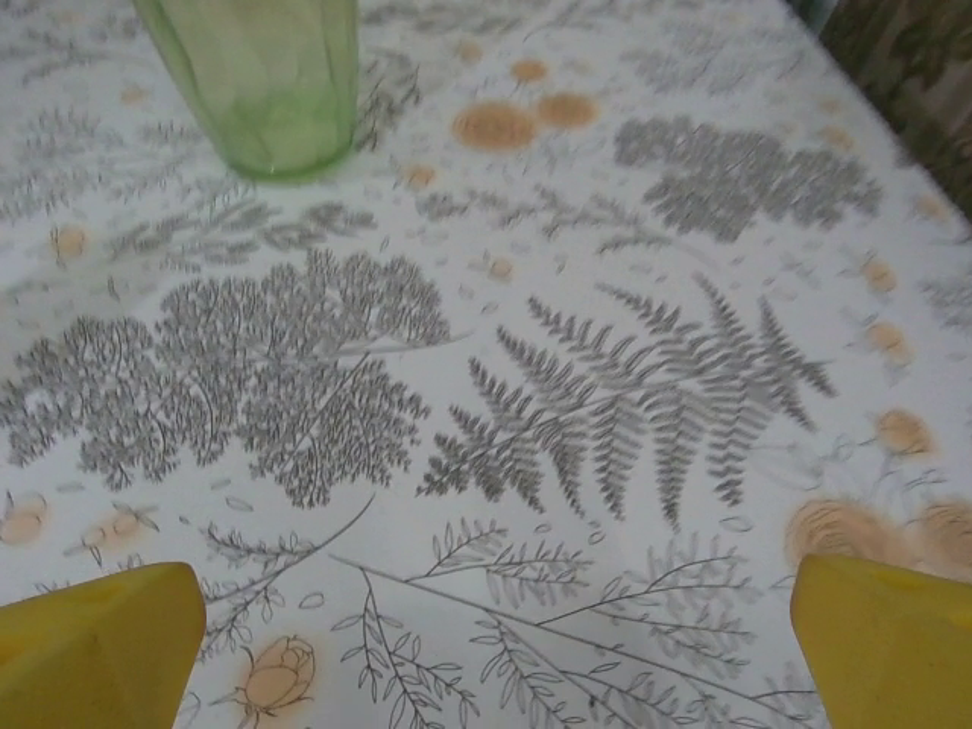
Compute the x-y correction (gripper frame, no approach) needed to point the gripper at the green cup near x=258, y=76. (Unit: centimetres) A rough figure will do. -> Left: 8 cm and up: 8 cm.
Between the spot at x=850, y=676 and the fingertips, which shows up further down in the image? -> The spot at x=850, y=676.
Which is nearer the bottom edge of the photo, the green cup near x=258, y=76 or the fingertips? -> The fingertips.
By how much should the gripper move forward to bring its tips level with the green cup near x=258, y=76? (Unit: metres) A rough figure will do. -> 0.17 m.
